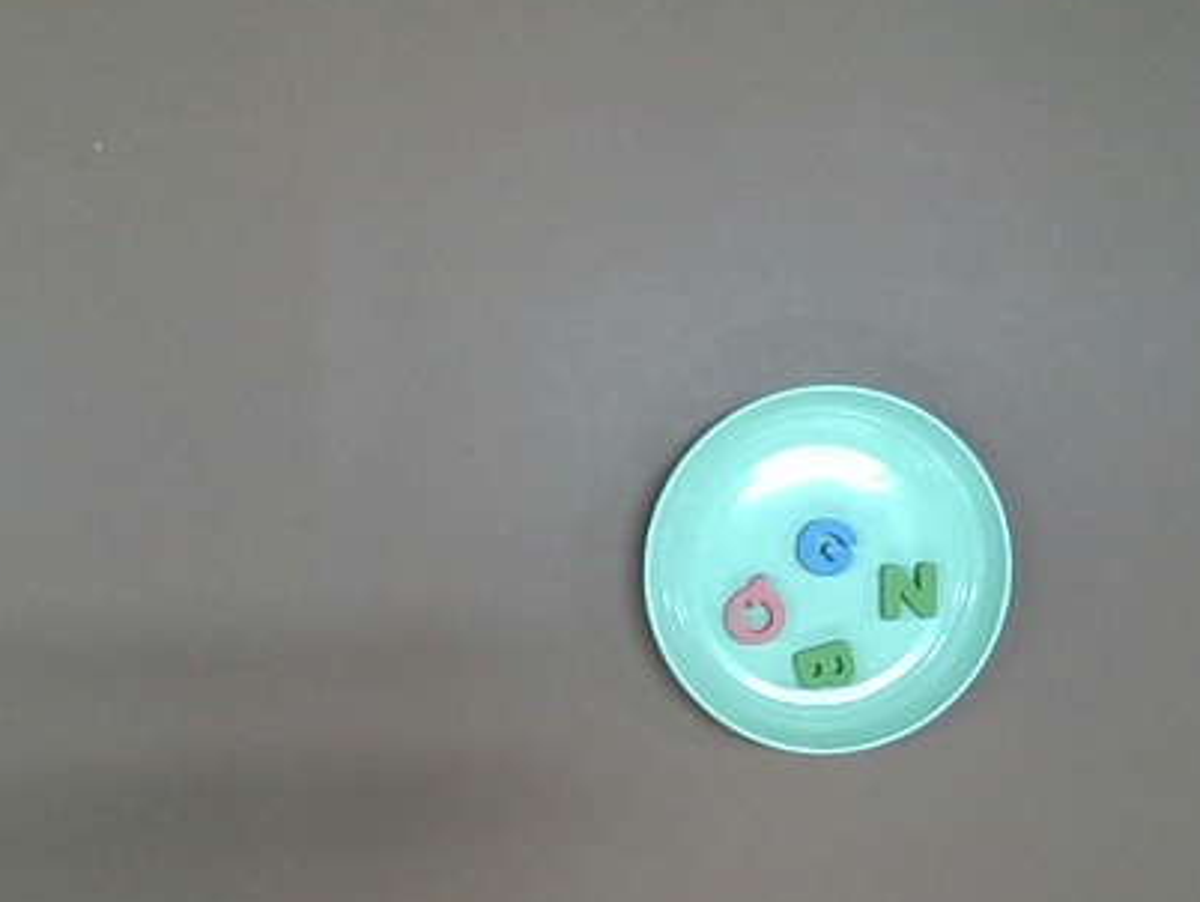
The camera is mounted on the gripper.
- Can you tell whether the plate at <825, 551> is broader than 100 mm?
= yes
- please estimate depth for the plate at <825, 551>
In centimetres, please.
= 63.2
